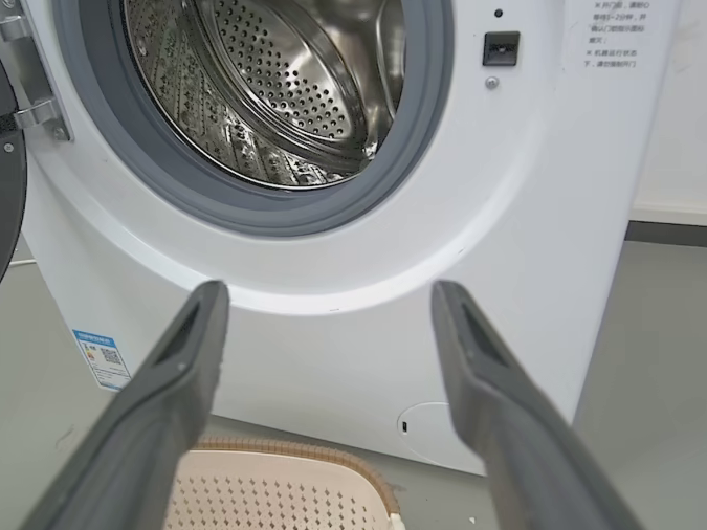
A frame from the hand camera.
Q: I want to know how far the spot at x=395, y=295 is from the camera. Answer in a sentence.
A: I'd say 18 inches.
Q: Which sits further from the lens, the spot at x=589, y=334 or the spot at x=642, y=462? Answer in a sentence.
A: The spot at x=642, y=462 is further away.
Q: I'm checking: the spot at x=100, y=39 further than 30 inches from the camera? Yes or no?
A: no
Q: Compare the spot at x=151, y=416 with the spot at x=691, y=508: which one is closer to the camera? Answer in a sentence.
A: The spot at x=151, y=416 is closest.
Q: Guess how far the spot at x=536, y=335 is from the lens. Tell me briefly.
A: Somewhere near 18 inches.
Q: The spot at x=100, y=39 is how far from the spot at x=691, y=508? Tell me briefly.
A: ~30 inches
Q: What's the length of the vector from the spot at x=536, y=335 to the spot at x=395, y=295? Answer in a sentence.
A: It's about 5 inches.
